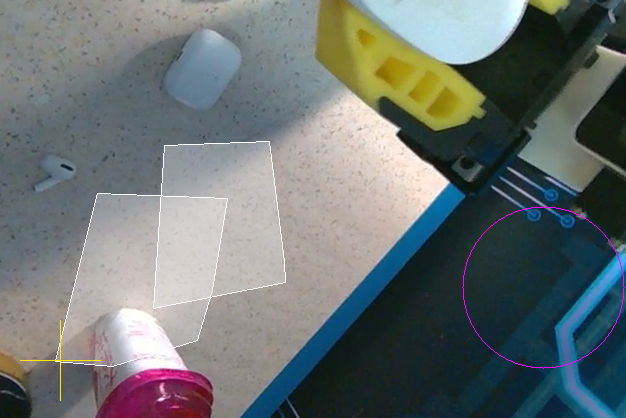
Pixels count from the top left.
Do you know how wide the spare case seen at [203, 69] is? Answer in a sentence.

To grasp the spare case seen at [203, 69], the gripper must open about 0.042 m.

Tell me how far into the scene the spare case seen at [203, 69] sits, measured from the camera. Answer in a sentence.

Relative to the camera, the spare case seen at [203, 69] sits at a depth of 0.368 m.

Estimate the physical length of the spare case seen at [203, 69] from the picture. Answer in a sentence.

The true length of the spare case seen at [203, 69], not its pixel size, is 0.060 m.

